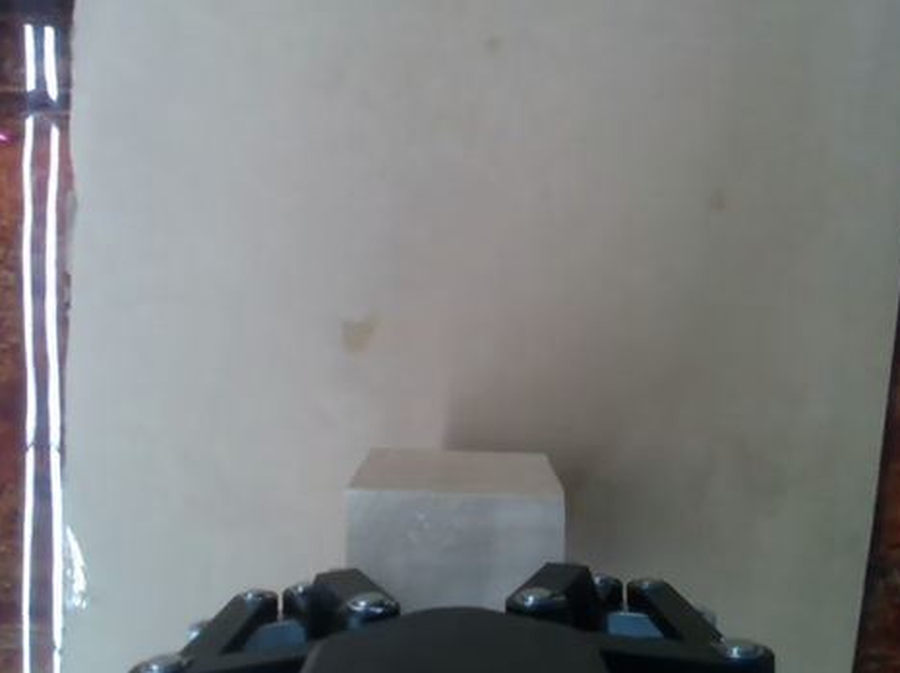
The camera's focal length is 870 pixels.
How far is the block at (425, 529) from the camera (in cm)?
18.4
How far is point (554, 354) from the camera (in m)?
0.307
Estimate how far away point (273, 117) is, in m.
0.303
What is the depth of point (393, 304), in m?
0.307
